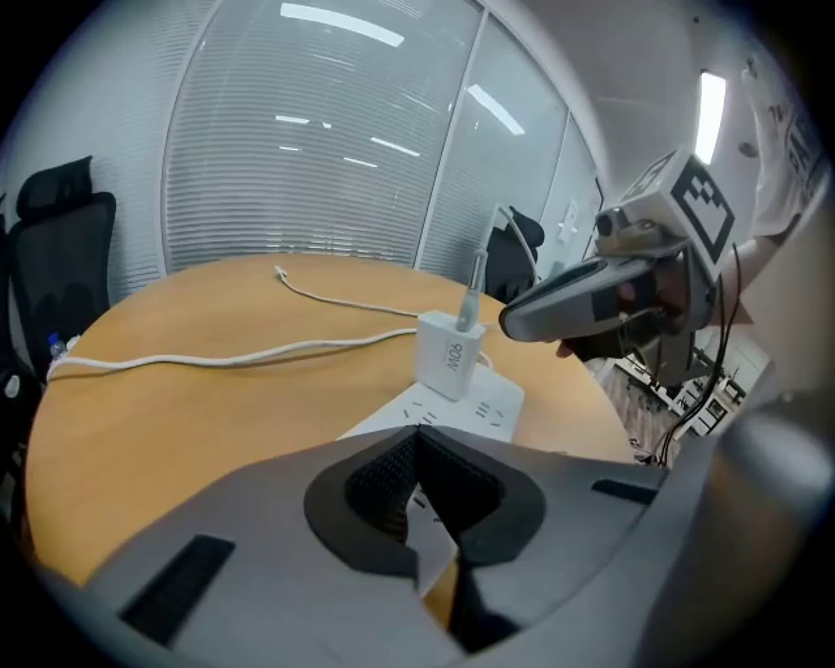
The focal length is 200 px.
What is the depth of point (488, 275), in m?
0.924
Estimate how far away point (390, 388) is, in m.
0.184
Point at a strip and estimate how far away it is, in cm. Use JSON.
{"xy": [485, 407], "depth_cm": 15.4}
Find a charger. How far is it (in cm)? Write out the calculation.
Pixel: (452, 352)
Edge pixels: (418, 324), (483, 326)
Size in pixels = sqrt((483 - 418)**2 + (326 - 324)**2) = 65 px
Actual size ~ 4.8 cm
Depth = focal length * actual size / size in pixels = 200 * 4.8 / 65 = 14.8 cm
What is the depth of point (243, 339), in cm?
18.6
